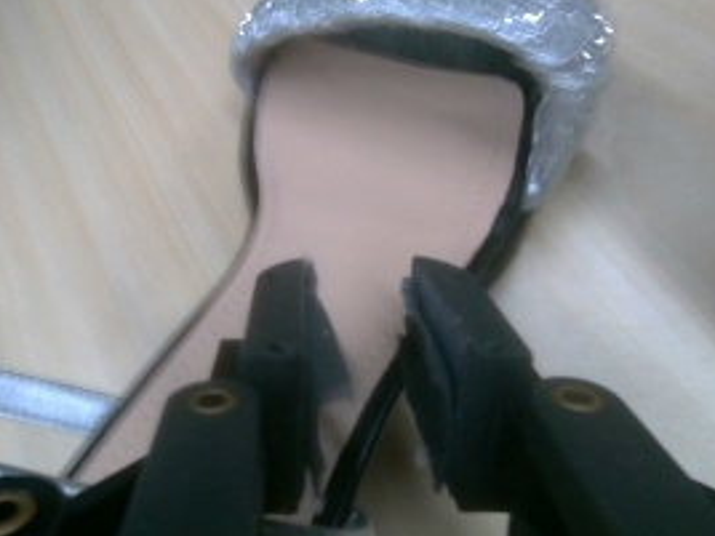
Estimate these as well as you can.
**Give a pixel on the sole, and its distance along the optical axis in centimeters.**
(382, 401), 12 centimetres

